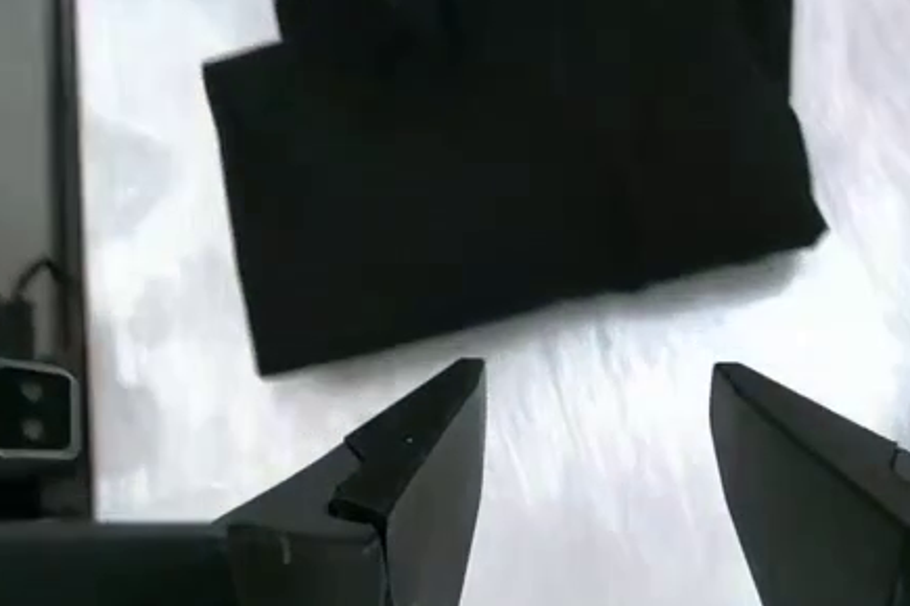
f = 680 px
**Question:** Compute the depth of the black garment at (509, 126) in camera coordinates.
A) 62.4 cm B) 31.2 cm C) 124.5 cm
**Answer:** B

**Question:** which direction should the robot hand go, and how much, to face the black garment straight on
A) left: 2.2 cm, up: 1.0 cm B) right: 2.2 cm, up: 1.0 cm
**Answer:** A

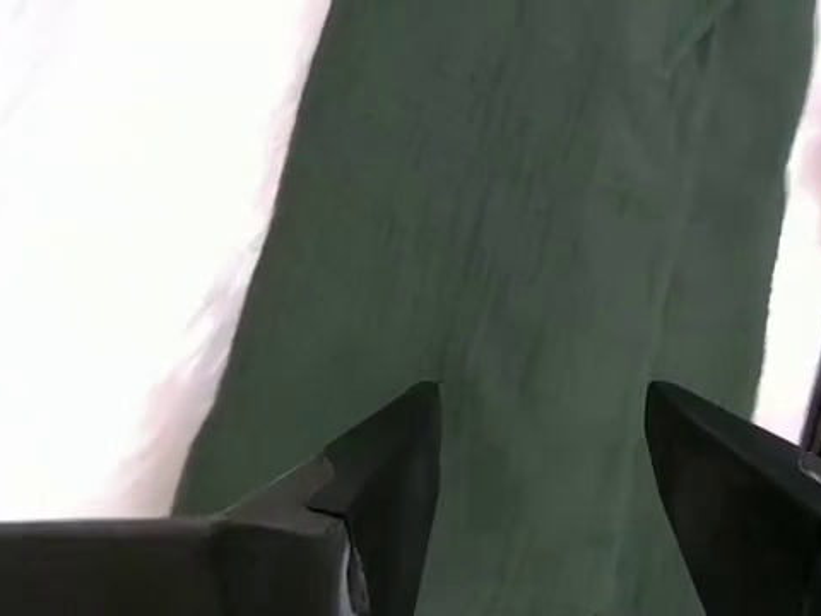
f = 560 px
**Question:** Compute the depth of the green cloth at (522, 206) in camera coordinates.
A) 22.0 cm B) 14.5 cm C) 33.4 cm
**Answer:** A

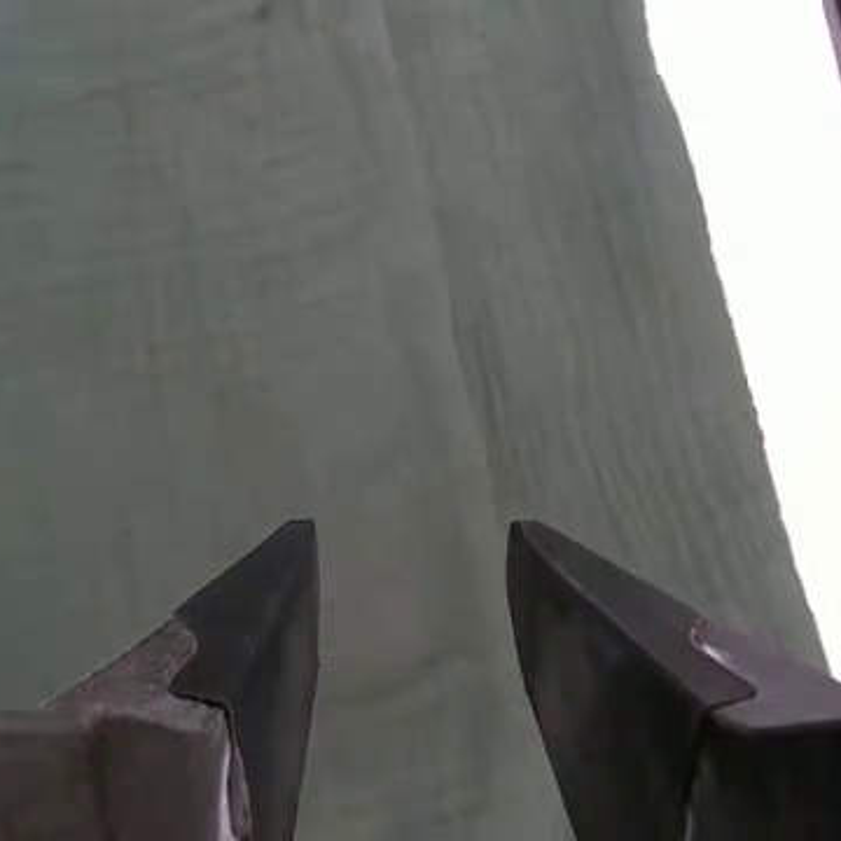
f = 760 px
**Question:** Compute the depth of the green cloth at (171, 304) in camera coordinates.
A) 3.1 cm B) 10.1 cm C) 5.6 cm D) 18.3 cm
**Answer:** D

